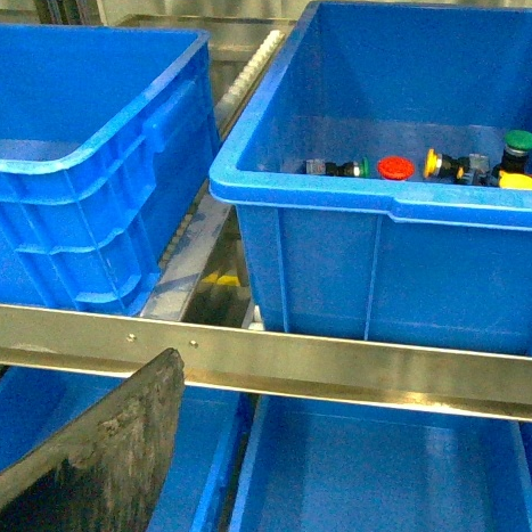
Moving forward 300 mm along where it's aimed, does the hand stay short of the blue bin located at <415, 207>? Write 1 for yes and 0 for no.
0

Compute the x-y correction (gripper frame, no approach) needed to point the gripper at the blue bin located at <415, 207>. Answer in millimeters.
46 mm right and 37 mm down

